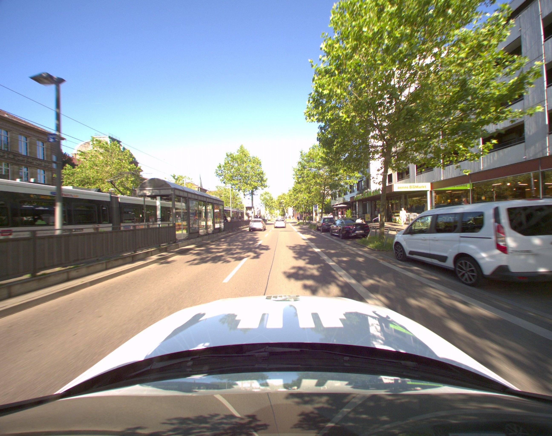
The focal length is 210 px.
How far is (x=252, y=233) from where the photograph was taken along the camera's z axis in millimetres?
20285

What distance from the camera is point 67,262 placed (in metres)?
4.85

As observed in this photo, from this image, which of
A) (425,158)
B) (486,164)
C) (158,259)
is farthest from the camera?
(486,164)

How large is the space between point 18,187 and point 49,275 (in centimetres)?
899

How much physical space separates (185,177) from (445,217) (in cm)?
6331

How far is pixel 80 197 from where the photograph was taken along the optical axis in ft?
40.0

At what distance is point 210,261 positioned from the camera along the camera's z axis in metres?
7.36

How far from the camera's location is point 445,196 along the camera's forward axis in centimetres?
2580

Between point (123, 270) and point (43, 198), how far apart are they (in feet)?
30.3

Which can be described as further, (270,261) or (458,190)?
(458,190)

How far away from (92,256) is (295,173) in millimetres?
22746

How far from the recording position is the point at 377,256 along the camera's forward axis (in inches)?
317

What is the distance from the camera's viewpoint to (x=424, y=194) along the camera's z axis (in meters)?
23.3

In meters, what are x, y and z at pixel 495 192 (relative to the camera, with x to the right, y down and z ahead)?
(21.43, -2.39, 20.53)

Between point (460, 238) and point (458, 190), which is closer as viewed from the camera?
point (460, 238)

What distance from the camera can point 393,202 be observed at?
25286 millimetres

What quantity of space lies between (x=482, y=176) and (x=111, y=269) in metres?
20.8

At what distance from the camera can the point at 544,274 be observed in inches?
147

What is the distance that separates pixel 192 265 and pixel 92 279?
2.45 metres

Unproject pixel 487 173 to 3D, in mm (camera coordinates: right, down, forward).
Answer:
(13871, -2844, 13785)

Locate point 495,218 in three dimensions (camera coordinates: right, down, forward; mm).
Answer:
(4217, 31, 4033)

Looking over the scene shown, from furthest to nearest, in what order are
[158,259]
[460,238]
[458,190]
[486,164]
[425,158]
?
[458,190] → [486,164] → [425,158] → [158,259] → [460,238]

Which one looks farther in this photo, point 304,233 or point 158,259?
point 304,233
